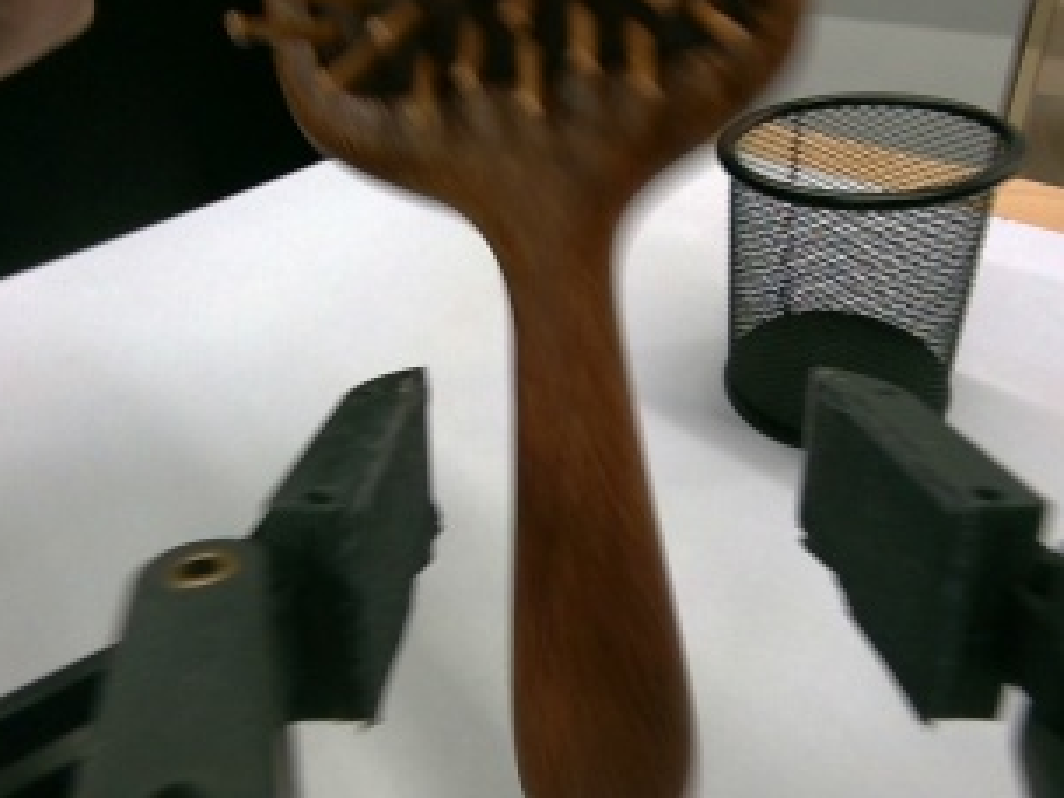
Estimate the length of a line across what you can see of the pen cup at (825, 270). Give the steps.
Actual span: about 7.4 cm
Endpoints: (729, 273), (974, 266)
Span in the image = sqrt((974 - 729)^2 + (273 - 266)^2) = 245 px
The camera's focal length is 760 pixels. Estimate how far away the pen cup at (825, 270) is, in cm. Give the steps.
Depth = focal length * actual span / span in the image = 760 * 7.4 / 245 = 23.0 cm
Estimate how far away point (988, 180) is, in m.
0.21
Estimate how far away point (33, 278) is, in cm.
45.5
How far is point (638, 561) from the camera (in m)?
0.10
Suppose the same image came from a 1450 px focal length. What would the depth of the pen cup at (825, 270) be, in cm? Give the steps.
Depth = focal length * actual span / span in the image = 1450 * 7.4 / 245 = 43.8 cm
